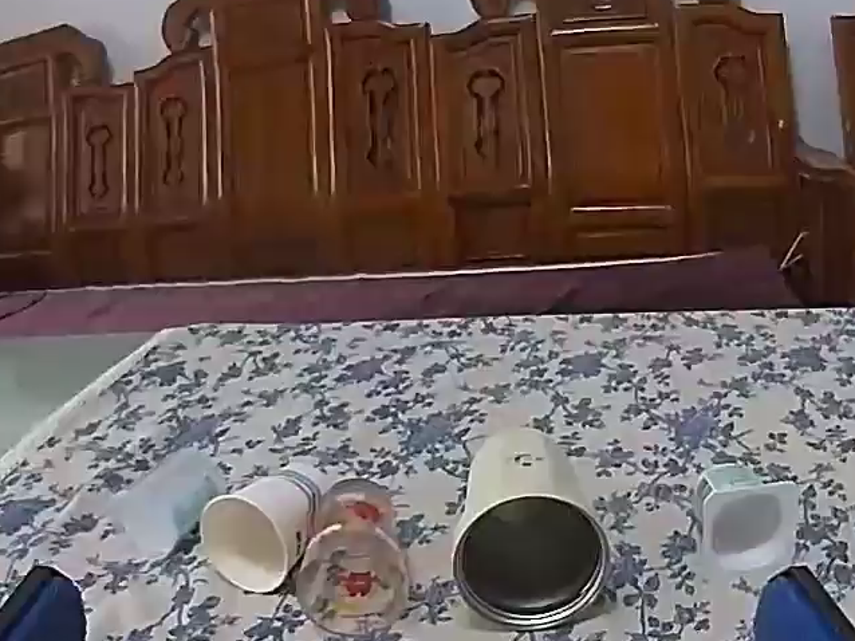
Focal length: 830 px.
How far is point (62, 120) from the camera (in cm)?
183.4
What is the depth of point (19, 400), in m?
0.914
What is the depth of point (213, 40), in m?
1.697
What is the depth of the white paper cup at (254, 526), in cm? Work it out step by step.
Real size ≈ 8.7 cm
Endpoints: (228, 580), (284, 467)
Size in pixels = √((284 − 228)² + (580 − 467)²) = 126 px
Distance from the camera = focal length × real size / size in pixels = 830 × 8.7 / 126 = 57.3 cm
